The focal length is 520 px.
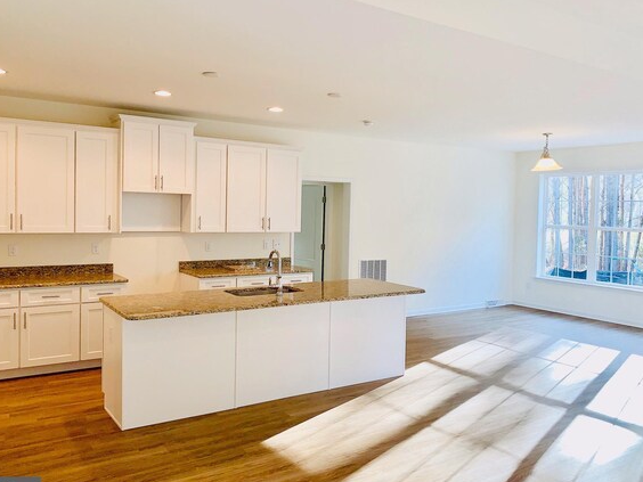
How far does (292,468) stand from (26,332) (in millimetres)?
2958

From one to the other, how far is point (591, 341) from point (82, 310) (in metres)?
5.86

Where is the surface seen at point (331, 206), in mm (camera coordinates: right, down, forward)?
(141, -501, 7635)

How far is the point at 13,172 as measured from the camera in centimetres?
472

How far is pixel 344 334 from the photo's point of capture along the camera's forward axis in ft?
15.3

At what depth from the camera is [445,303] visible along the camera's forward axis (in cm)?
833

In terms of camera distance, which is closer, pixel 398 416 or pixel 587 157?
pixel 398 416

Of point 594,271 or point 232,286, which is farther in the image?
point 594,271

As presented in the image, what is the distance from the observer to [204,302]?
396cm

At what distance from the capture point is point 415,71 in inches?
150

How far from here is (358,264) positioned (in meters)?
7.41

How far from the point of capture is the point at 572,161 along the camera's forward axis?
8195 mm

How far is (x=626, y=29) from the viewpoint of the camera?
3.60 m

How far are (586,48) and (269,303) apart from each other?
289 centimetres

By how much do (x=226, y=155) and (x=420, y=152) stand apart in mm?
3315

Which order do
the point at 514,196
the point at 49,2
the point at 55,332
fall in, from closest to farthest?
1. the point at 49,2
2. the point at 55,332
3. the point at 514,196

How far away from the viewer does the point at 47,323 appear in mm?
4768

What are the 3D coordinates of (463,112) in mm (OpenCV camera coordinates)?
(1458, -1325, 5363)

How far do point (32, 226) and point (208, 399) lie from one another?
2436 millimetres

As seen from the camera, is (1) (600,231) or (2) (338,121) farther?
(1) (600,231)

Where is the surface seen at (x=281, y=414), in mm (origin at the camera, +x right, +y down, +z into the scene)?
(-311, 1330, 4032)

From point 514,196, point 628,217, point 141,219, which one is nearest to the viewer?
point 141,219

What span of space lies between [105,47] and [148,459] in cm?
264
